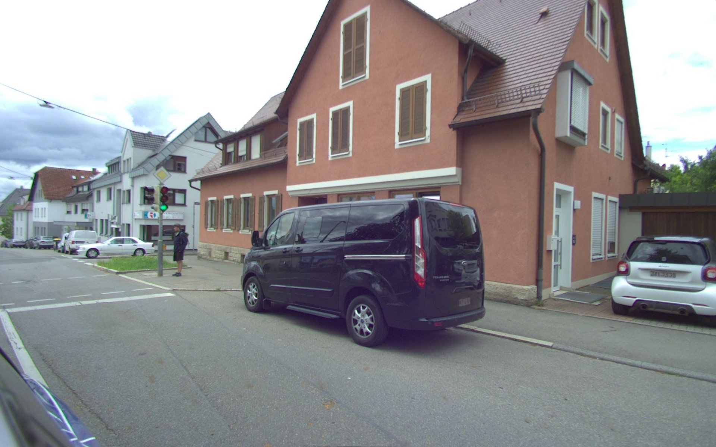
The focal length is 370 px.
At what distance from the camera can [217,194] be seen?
779 inches

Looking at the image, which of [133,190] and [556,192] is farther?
[133,190]

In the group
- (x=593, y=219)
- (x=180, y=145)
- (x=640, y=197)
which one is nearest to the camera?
(x=593, y=219)

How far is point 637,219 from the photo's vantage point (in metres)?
12.6

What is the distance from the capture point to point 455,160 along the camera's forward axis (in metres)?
8.82

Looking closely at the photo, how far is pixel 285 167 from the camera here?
48.6 ft

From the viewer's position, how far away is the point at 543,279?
8023 millimetres

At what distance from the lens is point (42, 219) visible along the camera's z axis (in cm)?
6381

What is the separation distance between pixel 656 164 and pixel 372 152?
13.5m

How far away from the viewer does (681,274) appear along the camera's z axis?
6493mm

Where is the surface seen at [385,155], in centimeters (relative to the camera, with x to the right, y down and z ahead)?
(92, -182, 1047)

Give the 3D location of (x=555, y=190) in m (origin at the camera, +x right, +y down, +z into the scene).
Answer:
(4.74, -0.73, 8.69)

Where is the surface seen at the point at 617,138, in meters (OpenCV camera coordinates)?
(8.90, -2.74, 12.50)

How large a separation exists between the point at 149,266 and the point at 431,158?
1206cm

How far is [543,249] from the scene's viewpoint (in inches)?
315

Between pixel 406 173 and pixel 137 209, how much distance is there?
28.7 meters

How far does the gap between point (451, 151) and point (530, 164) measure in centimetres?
182

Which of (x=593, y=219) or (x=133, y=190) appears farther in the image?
(x=133, y=190)

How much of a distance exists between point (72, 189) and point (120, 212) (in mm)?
38685

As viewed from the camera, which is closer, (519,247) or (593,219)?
(519,247)

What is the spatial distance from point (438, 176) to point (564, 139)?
3.15 metres

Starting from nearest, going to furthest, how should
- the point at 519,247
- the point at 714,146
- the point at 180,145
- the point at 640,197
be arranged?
1. the point at 519,247
2. the point at 640,197
3. the point at 714,146
4. the point at 180,145

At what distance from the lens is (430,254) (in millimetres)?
4428
